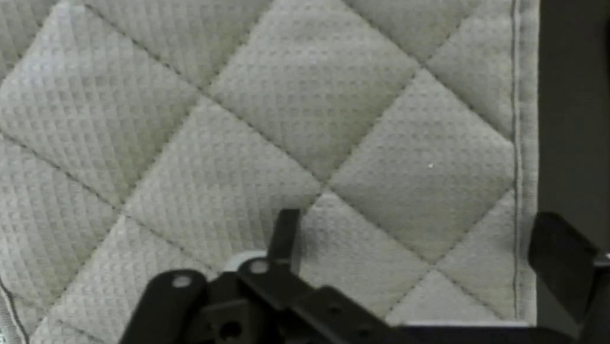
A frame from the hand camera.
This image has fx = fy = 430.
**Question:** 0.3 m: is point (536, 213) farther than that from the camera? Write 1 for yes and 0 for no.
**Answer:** 0

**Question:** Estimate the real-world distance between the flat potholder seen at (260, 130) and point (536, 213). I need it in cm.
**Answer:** 10.7 cm

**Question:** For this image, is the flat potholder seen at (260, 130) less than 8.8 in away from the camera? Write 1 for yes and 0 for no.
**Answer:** 1

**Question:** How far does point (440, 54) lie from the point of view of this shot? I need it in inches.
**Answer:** 5.8 in

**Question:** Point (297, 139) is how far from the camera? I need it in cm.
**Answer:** 15.9 cm

